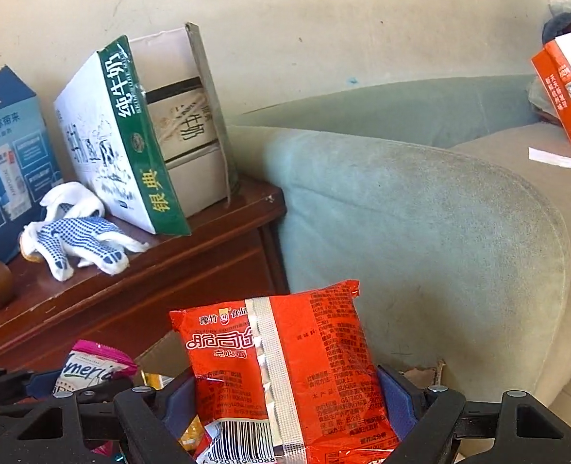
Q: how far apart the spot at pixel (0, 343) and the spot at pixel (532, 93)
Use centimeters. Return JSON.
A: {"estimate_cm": 152}
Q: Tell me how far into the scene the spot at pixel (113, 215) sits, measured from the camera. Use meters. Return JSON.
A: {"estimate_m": 0.46}
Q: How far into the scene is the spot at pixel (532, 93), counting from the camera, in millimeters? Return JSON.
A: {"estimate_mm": 1017}
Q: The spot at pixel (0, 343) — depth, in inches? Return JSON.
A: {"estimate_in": 10}
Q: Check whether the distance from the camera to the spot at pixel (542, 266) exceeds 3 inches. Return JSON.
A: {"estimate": true}
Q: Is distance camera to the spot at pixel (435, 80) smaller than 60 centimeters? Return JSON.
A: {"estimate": false}
